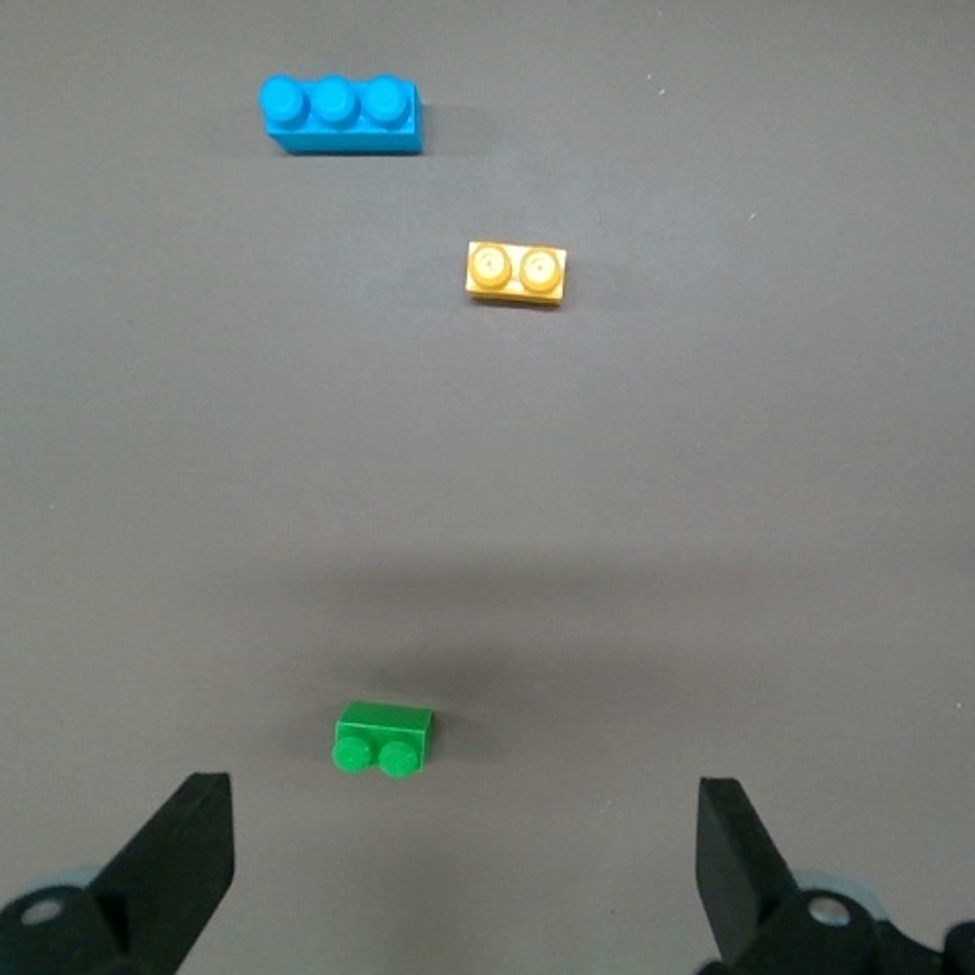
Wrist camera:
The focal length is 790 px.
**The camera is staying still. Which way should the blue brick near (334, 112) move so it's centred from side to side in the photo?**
Right

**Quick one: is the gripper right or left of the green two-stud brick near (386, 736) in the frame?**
Right

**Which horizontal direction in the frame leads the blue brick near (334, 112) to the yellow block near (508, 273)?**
Right

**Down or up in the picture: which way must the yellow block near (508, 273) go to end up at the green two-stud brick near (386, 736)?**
Down

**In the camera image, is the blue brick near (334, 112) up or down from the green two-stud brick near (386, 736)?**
Up

